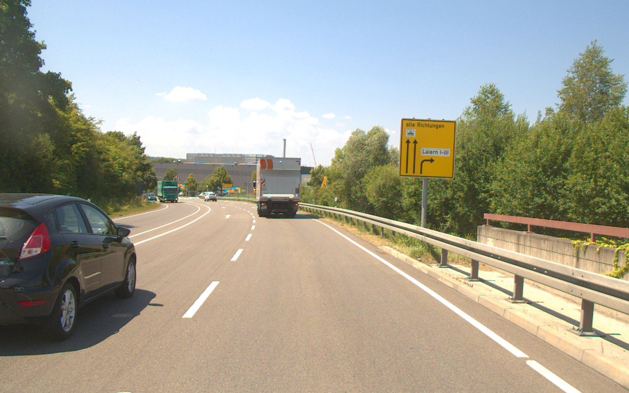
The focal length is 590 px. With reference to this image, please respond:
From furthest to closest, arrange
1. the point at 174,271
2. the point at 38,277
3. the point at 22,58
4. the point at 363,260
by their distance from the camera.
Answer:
1. the point at 22,58
2. the point at 363,260
3. the point at 174,271
4. the point at 38,277

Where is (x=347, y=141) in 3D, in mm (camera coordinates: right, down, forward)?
(3939, -6325, 70673)

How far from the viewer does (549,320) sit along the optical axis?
748 cm

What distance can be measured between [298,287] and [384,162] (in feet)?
197

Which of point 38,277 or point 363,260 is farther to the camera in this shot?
point 363,260

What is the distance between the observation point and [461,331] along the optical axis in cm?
668

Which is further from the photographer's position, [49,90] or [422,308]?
[49,90]

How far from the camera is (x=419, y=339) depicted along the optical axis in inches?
250

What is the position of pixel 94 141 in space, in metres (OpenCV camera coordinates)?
(-18.09, -4.29, 48.52)

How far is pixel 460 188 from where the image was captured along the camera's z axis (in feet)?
114

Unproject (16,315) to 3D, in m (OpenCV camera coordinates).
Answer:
(-2.52, 0.96, 5.00)

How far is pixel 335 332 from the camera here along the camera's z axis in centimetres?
656

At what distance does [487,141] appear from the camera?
34354 millimetres

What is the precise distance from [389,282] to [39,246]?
628 cm

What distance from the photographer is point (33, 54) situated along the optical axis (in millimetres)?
25871

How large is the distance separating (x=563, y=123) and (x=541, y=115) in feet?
20.5

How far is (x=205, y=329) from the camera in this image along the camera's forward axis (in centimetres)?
672

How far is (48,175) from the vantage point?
34.8 m

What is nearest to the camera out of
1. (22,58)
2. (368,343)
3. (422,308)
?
(368,343)

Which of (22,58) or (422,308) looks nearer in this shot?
(422,308)

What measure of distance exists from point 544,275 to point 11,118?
25.1 meters

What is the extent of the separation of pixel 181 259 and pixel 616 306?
9750 mm

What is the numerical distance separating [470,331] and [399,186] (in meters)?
52.2
